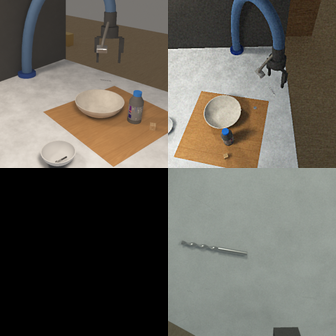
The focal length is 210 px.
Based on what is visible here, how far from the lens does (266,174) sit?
157 millimetres

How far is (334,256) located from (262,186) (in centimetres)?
8.5

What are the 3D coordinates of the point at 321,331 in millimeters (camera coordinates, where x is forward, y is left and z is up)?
(209, -69, -79)

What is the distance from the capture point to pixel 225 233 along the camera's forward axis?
17.3 centimetres

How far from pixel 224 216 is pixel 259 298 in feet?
0.27

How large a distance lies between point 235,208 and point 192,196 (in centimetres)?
3.5

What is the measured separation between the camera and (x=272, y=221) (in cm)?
17.0

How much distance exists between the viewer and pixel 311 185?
0.526ft

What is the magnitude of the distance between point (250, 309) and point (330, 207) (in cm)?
11.5

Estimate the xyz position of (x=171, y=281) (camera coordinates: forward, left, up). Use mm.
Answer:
(188, 74, -28)

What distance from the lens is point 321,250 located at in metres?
0.18

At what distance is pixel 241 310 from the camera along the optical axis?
19.9cm

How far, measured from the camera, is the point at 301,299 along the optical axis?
19.6cm

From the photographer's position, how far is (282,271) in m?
0.19

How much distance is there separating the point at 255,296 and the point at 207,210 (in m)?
0.09

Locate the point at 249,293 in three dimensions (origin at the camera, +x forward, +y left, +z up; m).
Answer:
(0.193, 0.002, -0.038)

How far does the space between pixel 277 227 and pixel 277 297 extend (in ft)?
0.22

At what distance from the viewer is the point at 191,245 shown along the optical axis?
0.17 meters
